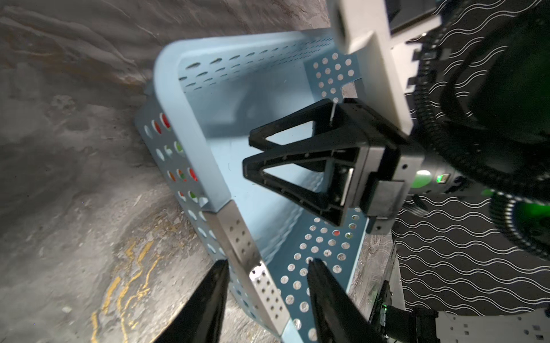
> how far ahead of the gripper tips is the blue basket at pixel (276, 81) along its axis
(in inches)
approx. 8.3 inches
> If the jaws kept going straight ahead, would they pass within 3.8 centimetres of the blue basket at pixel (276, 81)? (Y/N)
N
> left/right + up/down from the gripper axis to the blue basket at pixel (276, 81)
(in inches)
0.3 inches right, 2.5 inches up
